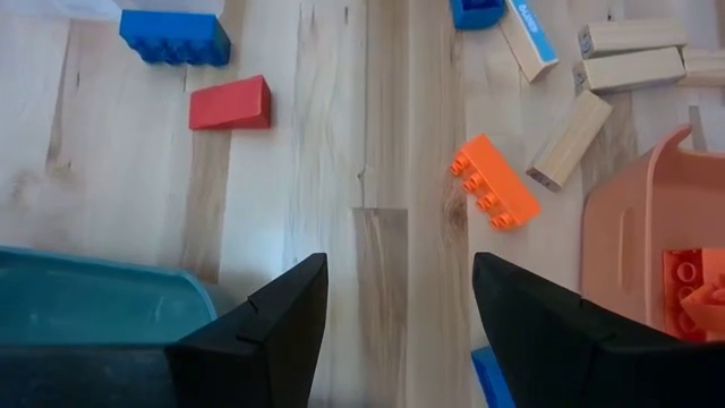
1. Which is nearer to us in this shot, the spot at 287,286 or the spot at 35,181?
the spot at 287,286
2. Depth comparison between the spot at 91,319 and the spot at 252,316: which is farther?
the spot at 91,319
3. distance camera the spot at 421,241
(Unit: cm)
26.3 cm
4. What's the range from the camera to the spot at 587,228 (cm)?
25.6 cm
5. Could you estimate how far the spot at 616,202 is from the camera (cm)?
22.0 cm
